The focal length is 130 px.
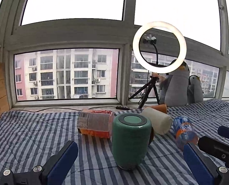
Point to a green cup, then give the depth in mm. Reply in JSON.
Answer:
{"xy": [130, 141], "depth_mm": 213}

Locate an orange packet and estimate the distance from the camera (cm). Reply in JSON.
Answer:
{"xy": [95, 122], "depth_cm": 34.5}

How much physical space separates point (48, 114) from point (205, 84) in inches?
43.80

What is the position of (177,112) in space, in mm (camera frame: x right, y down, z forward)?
(315, 96, 582)

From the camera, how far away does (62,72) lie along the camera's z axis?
0.664 m

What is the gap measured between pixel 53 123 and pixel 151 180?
38.4 centimetres

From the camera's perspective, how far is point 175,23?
69.2 cm

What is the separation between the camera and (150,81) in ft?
2.082

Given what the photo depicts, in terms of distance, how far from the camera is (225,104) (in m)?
0.592

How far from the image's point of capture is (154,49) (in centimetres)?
62.6

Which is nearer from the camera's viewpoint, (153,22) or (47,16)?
(153,22)

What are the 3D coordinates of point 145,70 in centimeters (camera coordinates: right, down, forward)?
(17.9, -13.1, 73.3)

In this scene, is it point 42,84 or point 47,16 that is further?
point 42,84

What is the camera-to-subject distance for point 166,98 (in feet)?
2.219

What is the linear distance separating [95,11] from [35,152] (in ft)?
2.200

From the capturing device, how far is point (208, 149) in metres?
0.099

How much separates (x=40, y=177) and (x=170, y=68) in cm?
60.2

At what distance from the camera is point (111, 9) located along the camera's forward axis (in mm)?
590

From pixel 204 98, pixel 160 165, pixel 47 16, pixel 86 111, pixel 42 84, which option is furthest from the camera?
pixel 204 98
